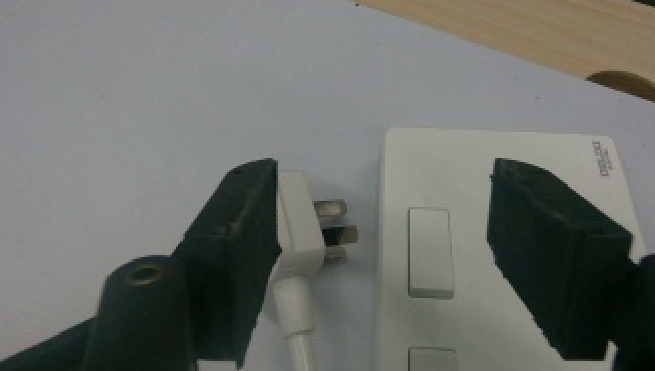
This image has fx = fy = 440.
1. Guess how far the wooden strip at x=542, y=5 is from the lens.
10.0 in or so.
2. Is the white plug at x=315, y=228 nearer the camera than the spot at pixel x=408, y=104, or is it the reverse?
I'd say the white plug at x=315, y=228.
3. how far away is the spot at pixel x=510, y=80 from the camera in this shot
About 7.9 in.
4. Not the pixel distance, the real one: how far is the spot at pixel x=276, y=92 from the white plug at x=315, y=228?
Roughly 3.5 in.
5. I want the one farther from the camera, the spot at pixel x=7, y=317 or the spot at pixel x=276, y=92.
It would be the spot at pixel x=276, y=92.
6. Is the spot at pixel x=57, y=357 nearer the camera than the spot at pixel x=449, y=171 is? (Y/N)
Y
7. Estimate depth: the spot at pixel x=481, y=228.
Approximately 5.6 in.
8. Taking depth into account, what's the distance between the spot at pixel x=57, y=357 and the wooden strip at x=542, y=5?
I get 11.2 in.
